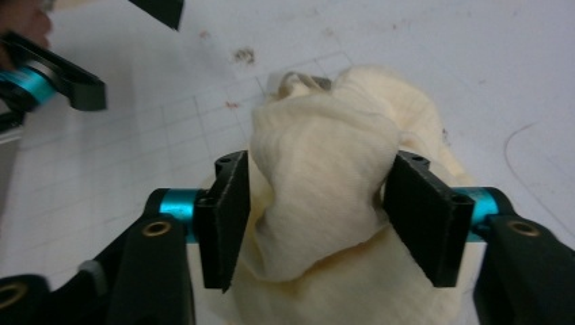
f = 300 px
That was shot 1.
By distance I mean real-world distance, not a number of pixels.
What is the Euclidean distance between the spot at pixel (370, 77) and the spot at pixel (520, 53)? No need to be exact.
14 centimetres.
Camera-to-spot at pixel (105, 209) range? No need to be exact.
17 centimetres.
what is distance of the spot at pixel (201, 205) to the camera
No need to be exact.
7 centimetres.
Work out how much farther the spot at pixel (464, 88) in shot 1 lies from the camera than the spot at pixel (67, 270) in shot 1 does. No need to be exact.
5 centimetres.
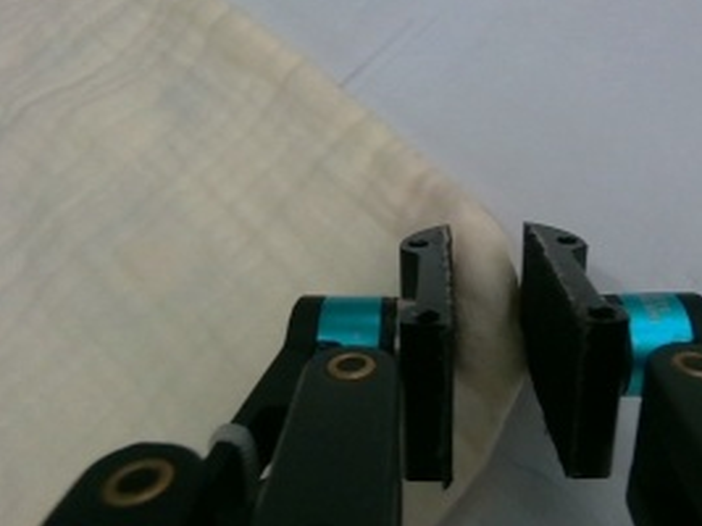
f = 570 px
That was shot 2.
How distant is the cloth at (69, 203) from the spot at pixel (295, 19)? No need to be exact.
8 centimetres.
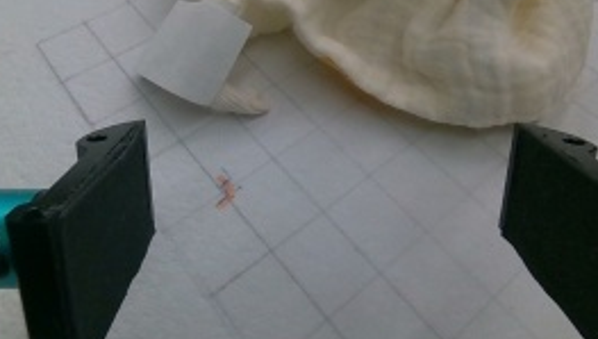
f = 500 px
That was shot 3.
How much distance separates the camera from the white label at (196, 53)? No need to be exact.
16 centimetres.
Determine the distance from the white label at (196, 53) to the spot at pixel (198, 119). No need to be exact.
2 centimetres.
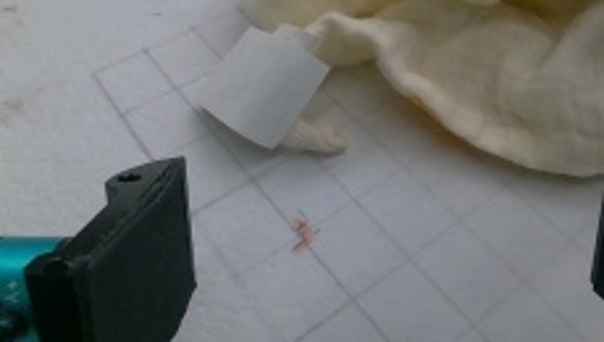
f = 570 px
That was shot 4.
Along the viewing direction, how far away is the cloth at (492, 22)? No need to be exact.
18 centimetres.
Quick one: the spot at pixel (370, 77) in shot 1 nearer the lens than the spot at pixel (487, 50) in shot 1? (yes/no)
Yes.
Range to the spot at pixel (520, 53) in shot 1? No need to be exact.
21 centimetres.
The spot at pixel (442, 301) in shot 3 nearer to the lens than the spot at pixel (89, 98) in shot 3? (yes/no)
Yes.
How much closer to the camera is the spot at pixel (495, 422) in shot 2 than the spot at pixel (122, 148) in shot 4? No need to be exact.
9 centimetres.
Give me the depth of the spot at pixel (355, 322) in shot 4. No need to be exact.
14 centimetres.
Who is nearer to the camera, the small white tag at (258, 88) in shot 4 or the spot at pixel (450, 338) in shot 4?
The spot at pixel (450, 338) in shot 4.
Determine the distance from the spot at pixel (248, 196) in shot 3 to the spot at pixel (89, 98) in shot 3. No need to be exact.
7 centimetres.
